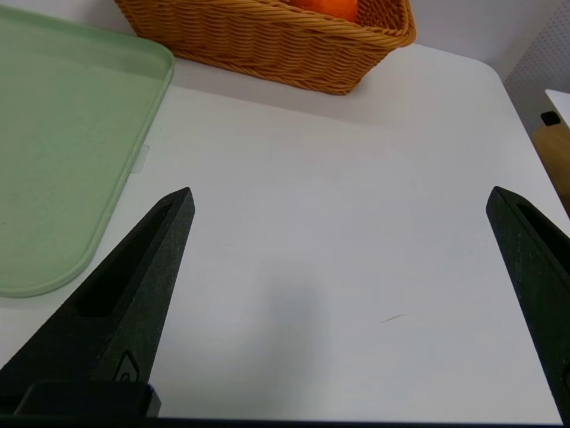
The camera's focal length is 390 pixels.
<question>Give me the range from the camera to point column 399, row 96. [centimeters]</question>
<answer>44.5</answer>
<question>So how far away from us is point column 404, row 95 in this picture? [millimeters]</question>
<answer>449</answer>
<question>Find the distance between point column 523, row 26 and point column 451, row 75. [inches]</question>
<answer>5.2</answer>
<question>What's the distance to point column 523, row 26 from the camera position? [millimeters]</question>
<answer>514</answer>
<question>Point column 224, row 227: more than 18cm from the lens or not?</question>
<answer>yes</answer>
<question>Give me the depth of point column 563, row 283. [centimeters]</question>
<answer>8.4</answer>
